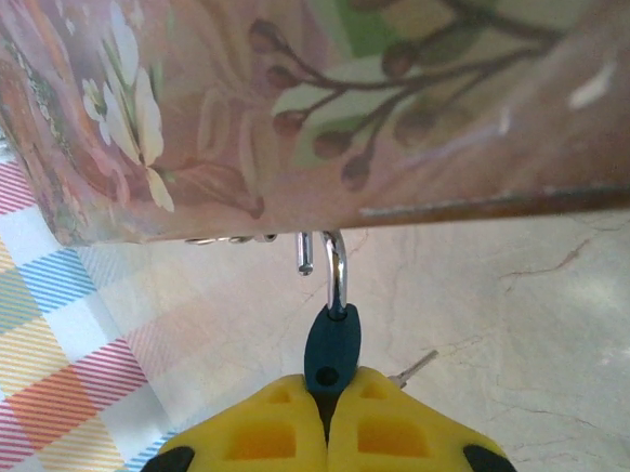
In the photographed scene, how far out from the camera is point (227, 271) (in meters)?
0.28

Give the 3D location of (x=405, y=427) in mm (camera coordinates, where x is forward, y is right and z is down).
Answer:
(74, 16, 33)

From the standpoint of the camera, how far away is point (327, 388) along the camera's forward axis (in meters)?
0.09

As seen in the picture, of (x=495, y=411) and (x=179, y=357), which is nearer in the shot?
(x=495, y=411)

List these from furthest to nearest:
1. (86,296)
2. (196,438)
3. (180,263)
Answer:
1. (86,296)
2. (180,263)
3. (196,438)

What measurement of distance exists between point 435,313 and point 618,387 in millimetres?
58

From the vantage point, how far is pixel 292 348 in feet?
0.83

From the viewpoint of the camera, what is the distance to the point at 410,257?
15.5cm

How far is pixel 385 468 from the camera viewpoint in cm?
6.1

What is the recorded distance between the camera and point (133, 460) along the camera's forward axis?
65.8 centimetres

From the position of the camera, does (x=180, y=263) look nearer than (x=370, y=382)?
No

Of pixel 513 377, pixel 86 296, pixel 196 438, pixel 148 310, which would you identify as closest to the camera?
pixel 196 438

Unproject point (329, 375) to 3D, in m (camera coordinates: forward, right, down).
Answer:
(0.090, 0.003, 0.029)

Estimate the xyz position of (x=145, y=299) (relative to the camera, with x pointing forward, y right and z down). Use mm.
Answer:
(457, -182, 68)

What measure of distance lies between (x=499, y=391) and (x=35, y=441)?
27.38 inches

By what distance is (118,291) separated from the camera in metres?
0.54

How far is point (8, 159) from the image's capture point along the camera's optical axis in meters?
0.71

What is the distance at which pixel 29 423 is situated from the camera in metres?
0.61

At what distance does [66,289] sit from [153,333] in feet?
0.95

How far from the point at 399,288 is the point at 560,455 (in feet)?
0.25

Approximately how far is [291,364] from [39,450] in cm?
56.1

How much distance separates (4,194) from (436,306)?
77.7cm

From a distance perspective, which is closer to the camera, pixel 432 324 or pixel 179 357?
pixel 432 324
